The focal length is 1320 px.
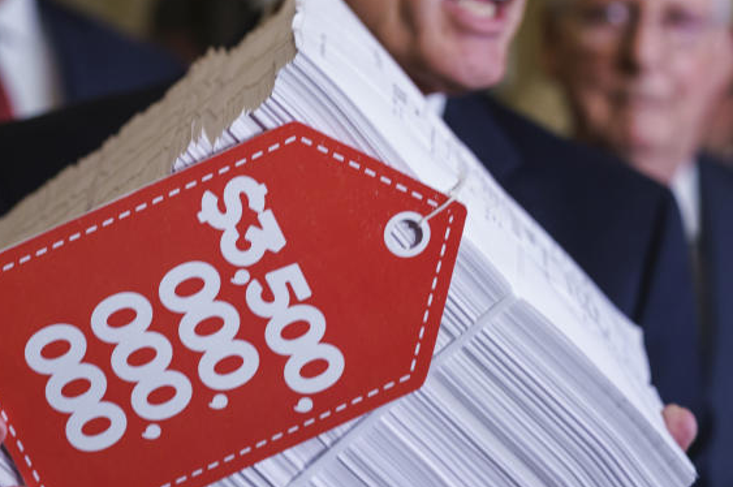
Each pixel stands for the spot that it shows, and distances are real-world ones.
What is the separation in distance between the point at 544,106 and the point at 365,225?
253cm

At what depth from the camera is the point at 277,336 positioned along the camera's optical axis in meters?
0.80

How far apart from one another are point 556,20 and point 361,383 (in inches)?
68.1

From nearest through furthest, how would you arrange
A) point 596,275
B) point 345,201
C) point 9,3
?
1. point 345,201
2. point 596,275
3. point 9,3

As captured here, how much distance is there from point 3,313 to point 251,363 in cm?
15

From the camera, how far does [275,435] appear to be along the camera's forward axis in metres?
0.82

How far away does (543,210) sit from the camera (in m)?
1.36

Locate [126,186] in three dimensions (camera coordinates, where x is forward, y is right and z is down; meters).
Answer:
(0.83, -0.15, -0.04)

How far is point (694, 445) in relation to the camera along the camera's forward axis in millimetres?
1350

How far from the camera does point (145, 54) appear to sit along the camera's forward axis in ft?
6.97

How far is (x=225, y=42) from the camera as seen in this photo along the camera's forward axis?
1.17m

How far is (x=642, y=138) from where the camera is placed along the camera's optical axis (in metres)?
2.27

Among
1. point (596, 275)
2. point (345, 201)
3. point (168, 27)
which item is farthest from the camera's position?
point (168, 27)

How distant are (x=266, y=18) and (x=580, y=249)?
43 cm

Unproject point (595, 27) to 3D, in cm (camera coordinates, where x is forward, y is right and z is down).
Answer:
(236, 41, -39)

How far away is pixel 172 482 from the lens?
83cm

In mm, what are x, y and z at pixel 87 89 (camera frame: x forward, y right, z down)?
(2015, -425, -235)

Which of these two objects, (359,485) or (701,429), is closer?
(359,485)

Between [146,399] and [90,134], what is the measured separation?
0.60 meters

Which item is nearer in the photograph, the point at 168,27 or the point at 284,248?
the point at 284,248

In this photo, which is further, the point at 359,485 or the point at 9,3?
the point at 9,3

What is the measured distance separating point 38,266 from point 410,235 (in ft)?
0.73

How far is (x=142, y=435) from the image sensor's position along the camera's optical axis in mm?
817
